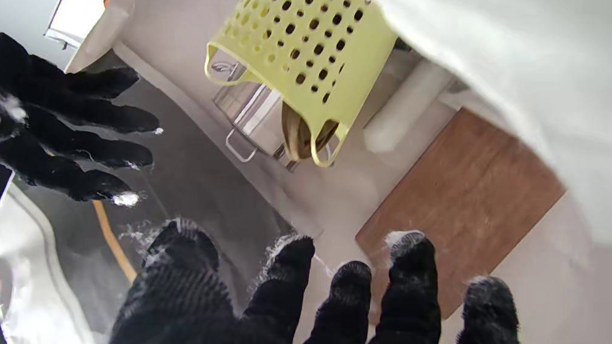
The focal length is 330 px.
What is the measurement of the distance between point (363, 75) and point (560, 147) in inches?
9.63

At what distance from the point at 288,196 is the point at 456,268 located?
0.27 meters

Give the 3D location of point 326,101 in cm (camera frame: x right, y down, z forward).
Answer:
(2.5, -8.1, 38.8)

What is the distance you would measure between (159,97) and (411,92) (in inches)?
22.37

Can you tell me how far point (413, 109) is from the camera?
497mm

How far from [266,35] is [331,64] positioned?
76 mm

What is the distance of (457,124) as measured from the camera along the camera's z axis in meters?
0.46

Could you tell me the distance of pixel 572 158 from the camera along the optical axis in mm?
375

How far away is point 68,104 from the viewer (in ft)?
0.79

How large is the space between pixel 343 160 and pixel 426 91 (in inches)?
6.30

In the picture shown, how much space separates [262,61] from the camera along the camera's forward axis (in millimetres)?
359

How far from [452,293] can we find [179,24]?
0.79 meters

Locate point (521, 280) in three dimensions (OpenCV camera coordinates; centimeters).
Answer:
(26.1, 13.2, 38.9)

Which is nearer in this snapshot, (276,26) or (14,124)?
(14,124)

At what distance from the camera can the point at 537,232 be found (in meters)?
0.39

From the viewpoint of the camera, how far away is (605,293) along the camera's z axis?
1.149ft

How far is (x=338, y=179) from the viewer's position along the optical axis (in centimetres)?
52.4

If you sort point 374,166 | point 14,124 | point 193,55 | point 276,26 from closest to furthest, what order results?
point 14,124 → point 276,26 → point 374,166 → point 193,55

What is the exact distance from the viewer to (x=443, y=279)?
429 mm

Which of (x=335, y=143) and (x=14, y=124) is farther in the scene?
(x=335, y=143)

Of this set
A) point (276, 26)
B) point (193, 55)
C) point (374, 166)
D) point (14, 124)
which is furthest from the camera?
point (193, 55)

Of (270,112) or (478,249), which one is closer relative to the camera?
(478,249)

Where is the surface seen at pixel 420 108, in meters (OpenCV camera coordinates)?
(0.170, -0.094, 0.494)
